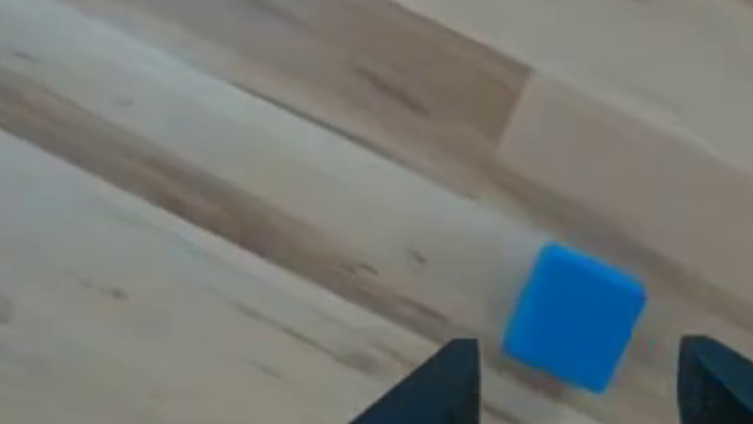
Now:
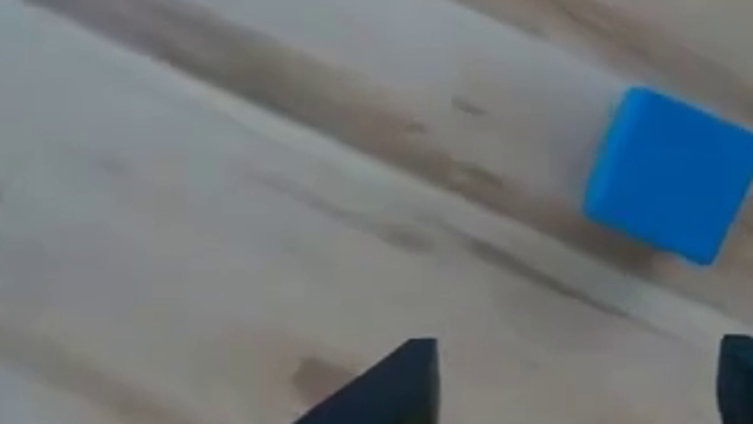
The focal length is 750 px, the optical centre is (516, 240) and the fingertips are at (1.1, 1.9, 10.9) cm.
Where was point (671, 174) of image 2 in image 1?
[569, 316]
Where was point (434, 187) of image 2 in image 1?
[387, 322]
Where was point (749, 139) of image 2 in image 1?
[634, 284]
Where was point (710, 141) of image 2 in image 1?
[605, 286]
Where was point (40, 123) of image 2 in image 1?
[51, 254]
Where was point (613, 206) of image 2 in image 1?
[529, 339]
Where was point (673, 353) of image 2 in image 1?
out of view
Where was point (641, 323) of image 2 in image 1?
out of view
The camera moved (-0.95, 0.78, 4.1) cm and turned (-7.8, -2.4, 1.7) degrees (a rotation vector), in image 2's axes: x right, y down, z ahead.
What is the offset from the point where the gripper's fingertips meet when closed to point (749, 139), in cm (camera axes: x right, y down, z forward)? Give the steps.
In image 1: (634, 284)
Lens distortion: small
Corrected for the turn = (634, 284) rotated by (7.8, 2.4, -1.7) degrees = (666, 178)
Parallax in x = 666 - 749 = -83 px
Pixels from centre = 666 - 516 = 150 px
Depth = (focal length × move right - pixels from centre × move ahead) / parallax = (750 × (-0.95) - 150 × 4.1) / (-83) = (-712.5 - 615) / (-83) = -1327.5 / (-83) = 16.0 cm
Right of the camera = (x - centre x) × depth / focal length = (749 - 516) × 16.0 / 750 = 5.0 cm
Down from the camera = (y - centre y) × depth / focal length = (139 - 240) × 16.0 / 750 = -2.2 cm
Offset = (right, down, depth) - fingertips = (5.0, -2.2, 16.0) - (1.1, 1.9, 10.9) = (3.9, -4.1, 5.1) cm
If I closed now, would that point be between the fingertips? no
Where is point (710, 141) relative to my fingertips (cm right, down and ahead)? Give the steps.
In image 1: (605, 286)
Lens distortion: small
Corrected for the turn = (605, 286) rotated by (7.8, 2.4, -1.7) degrees = (637, 181)
Parallax in x = 637 - 710 = -73 px
Pixels from centre = 637 - 516 = 121 px
Depth = (focal length × move right - pixels from centre × move ahead) / parallax = (750 × (-0.95) - 121 × 4.1) / (-73) = (-712.5 - 496.1) / (-73) = -1208.6 / (-73) = 16.6 cm
Right of the camera = (x - centre x) × depth / focal length = (710 - 516) × 16.6 / 750 = 4.3 cm
Down from the camera = (y - centre y) × depth / focal length = (141 - 240) × 16.6 / 750 = -2.2 cm
Offset = (right, down, depth) - fingertips = (4.3, -2.2, 16.6) - (1.1, 1.9, 10.9) = (3.2, -4.1, 5.7) cm
If I closed now, would that point be between the fingertips? no
